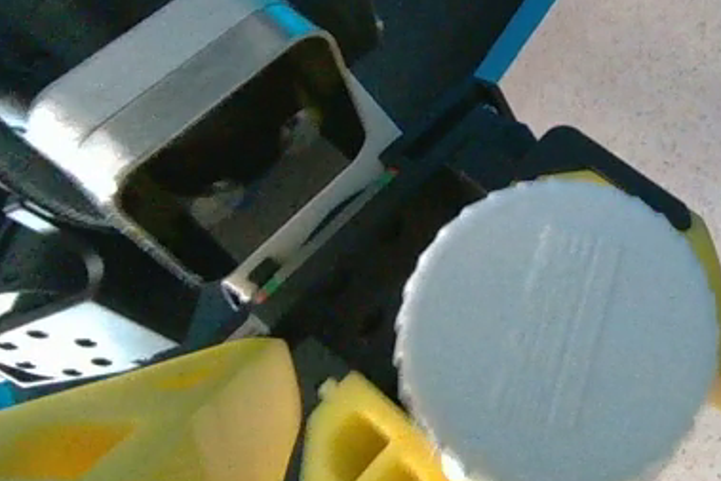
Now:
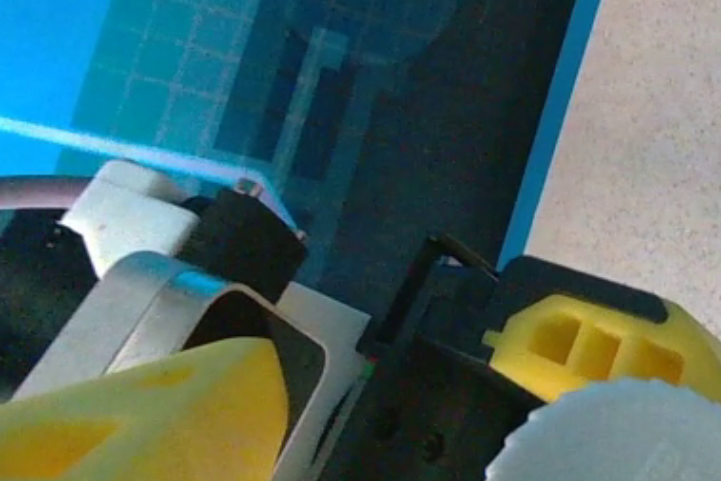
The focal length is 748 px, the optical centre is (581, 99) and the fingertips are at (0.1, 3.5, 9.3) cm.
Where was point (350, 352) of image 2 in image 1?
[376, 156]
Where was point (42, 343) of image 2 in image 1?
[73, 60]
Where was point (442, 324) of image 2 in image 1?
[473, 160]
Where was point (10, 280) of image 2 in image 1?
out of view
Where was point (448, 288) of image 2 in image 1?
[485, 131]
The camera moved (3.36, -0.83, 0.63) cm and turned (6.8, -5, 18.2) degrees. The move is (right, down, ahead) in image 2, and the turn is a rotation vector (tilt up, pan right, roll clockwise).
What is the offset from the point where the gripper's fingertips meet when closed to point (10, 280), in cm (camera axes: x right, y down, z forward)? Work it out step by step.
Match in image 1: out of view, so can't triangulate
Depth by eye ~ 18.0 cm
Right of the camera ~ -13.9 cm
Down from the camera ~ 4.4 cm
Offset = (right, down, depth) - fingertips = (-13.9, 4.4, 18.0) - (0.1, 3.5, 9.3) = (-14.0, 0.9, 8.7) cm
Between the fingers? no
